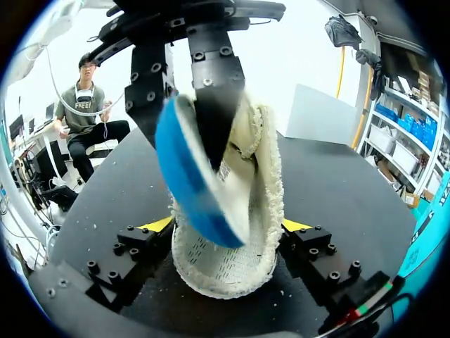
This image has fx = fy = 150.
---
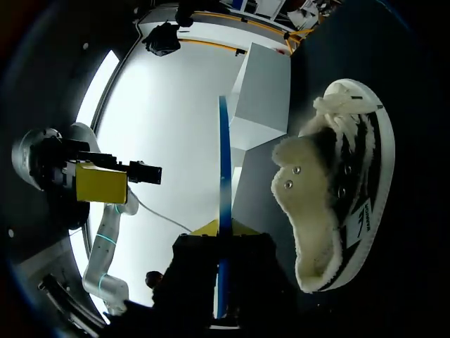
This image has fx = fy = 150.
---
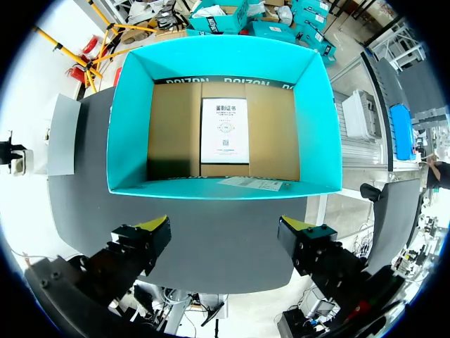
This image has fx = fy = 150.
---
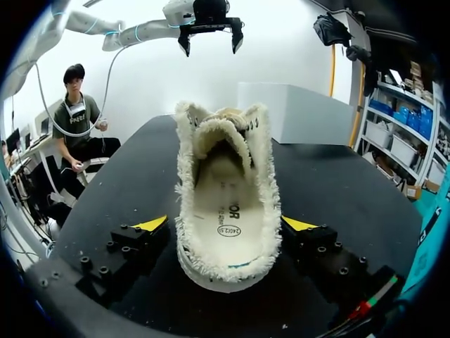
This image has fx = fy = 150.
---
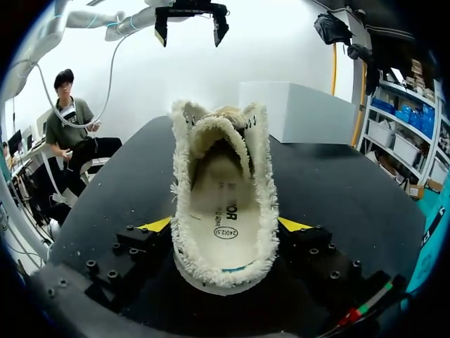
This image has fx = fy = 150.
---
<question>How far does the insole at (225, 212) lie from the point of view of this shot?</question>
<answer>4.7 inches.</answer>
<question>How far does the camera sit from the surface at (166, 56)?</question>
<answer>42.1 inches.</answer>
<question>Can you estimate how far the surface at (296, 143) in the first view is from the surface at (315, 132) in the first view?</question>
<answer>4.0 inches.</answer>
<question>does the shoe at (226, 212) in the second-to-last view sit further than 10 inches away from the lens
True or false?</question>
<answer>False.</answer>
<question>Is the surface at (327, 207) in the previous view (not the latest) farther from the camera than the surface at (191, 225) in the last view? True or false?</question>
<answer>True.</answer>
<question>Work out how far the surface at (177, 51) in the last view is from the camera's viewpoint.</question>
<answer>41.9 inches.</answer>
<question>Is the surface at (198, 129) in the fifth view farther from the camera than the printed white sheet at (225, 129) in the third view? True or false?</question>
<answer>False.</answer>
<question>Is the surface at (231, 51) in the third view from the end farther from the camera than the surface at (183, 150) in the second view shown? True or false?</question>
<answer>False.</answer>
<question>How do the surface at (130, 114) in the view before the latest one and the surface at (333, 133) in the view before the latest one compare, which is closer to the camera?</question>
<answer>The surface at (333, 133) in the view before the latest one.</answer>
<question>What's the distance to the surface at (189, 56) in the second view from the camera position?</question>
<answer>58.3 inches.</answer>
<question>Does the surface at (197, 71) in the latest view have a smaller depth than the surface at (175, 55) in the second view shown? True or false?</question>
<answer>True.</answer>
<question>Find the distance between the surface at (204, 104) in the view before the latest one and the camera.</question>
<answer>54.9 inches.</answer>
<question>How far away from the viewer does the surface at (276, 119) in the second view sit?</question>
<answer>13.7 inches.</answer>
